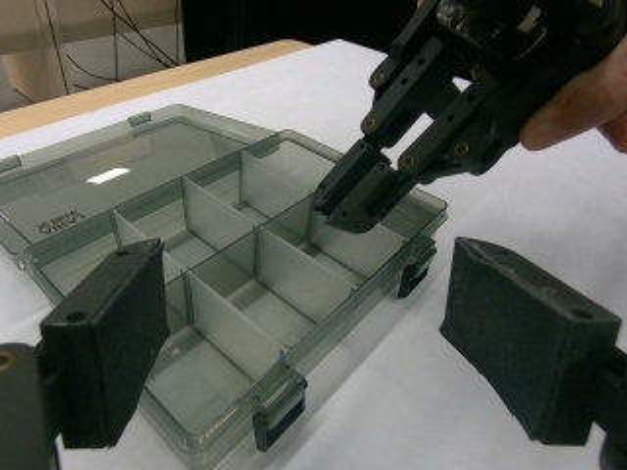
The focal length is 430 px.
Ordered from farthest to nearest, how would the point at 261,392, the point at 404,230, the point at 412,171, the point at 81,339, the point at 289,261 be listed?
the point at 404,230 → the point at 289,261 → the point at 412,171 → the point at 261,392 → the point at 81,339

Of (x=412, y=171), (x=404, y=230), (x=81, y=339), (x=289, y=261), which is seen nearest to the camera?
(x=81, y=339)

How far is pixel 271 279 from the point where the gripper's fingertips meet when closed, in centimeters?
13.1

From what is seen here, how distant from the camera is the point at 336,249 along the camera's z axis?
0.27m

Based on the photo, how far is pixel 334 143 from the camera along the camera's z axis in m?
0.40

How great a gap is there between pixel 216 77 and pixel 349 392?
1.341 feet

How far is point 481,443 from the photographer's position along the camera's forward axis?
0.650ft

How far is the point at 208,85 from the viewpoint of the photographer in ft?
1.55

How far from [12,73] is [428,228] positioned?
6.454 ft

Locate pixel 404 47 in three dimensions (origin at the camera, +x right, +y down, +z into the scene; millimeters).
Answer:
(40, -84, 195)

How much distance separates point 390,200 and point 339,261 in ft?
0.27

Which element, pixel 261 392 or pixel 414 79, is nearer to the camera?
pixel 261 392

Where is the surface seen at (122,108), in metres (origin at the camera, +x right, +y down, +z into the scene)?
(-0.189, -0.125, 0.404)

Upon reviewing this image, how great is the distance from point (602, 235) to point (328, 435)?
27.7cm

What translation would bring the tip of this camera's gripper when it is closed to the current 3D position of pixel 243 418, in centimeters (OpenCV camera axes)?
(-2.6, 6.3, 4.7)

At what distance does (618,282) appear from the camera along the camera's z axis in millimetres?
302

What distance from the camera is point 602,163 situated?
1.427ft

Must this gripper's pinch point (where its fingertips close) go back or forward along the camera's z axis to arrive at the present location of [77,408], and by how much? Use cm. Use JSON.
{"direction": "back", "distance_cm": 4.7}

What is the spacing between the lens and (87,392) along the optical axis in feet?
0.22

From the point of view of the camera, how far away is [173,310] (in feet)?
0.69

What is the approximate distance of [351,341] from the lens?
22.9 cm

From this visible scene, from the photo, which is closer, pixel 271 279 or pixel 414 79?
pixel 414 79

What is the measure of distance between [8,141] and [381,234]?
1.031ft

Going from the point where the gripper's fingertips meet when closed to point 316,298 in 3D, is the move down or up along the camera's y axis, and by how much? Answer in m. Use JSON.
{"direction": "down", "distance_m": 0.026}

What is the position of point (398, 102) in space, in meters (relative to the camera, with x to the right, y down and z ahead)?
(0.038, -0.060, 0.197)

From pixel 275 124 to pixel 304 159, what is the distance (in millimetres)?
124
